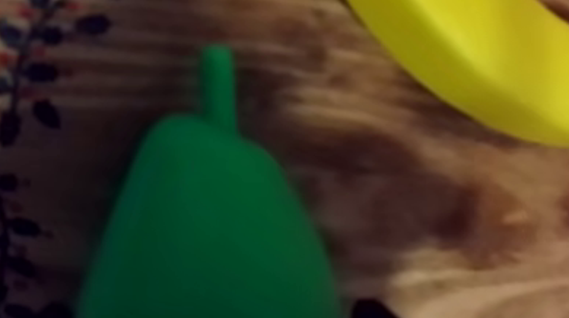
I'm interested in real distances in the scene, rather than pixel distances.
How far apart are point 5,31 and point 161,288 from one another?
0.067m

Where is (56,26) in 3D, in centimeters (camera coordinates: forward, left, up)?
(11.6, 5.0, 3.0)

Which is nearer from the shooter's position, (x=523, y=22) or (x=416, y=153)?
(x=523, y=22)

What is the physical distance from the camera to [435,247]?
16.0 centimetres

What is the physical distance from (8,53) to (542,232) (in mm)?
161

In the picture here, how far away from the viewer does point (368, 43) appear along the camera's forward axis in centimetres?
13.7

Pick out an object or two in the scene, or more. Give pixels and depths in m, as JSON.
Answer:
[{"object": "banana", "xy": [501, 31], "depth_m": 0.110}, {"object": "board", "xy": [5, 105], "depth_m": 0.118}]

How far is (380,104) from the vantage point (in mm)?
143

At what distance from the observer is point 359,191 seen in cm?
14.9

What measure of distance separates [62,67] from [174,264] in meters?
0.054

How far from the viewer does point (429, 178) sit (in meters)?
0.153

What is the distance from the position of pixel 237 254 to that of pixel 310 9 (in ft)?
0.204

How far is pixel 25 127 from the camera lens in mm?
121

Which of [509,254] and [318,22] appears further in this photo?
[509,254]

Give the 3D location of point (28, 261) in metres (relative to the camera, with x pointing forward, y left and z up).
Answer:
(0.129, 0.064, -0.025)

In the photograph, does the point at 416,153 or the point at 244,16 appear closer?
the point at 244,16

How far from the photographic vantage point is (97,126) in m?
0.126

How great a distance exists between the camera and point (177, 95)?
0.422 ft
